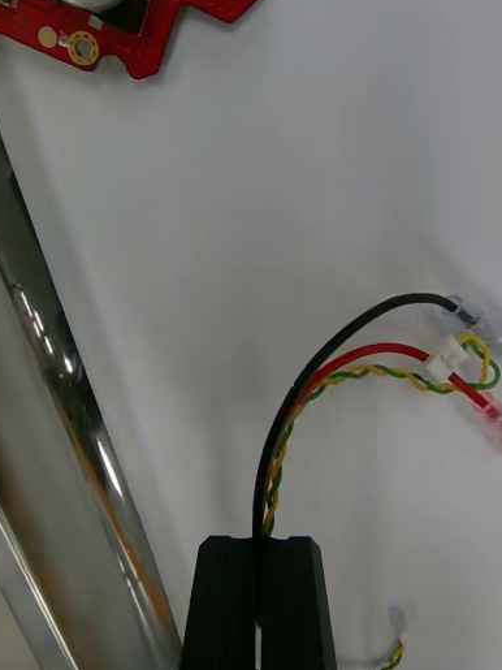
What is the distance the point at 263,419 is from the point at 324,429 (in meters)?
0.015

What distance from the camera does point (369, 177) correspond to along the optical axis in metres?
0.100

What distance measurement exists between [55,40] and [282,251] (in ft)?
0.198

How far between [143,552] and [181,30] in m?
0.136

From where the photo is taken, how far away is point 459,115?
9.3 centimetres

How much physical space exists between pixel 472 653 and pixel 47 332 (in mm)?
145

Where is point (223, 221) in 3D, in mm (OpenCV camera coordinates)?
(-6, -24, 110)

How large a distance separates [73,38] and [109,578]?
0.135 metres

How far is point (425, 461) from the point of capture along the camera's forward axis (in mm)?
124

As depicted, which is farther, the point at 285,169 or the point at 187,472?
the point at 187,472

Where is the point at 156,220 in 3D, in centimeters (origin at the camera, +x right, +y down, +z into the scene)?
(-2.1, -2.5, 11.3)

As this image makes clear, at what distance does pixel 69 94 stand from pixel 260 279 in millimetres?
56

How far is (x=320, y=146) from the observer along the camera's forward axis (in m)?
0.100

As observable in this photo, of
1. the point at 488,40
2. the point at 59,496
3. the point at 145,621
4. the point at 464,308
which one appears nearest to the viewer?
the point at 488,40

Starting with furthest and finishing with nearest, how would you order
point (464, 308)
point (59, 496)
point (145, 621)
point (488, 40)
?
point (145, 621) > point (59, 496) > point (464, 308) > point (488, 40)

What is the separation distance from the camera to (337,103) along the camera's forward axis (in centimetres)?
9.6

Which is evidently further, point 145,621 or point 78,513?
point 145,621

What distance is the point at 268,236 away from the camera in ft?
0.358

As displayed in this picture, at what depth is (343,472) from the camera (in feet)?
0.427

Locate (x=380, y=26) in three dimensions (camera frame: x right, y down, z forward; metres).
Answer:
(0.024, -0.056, 0.089)

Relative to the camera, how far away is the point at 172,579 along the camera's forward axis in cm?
15.8

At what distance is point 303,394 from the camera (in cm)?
12.2

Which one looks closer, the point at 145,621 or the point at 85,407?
the point at 85,407
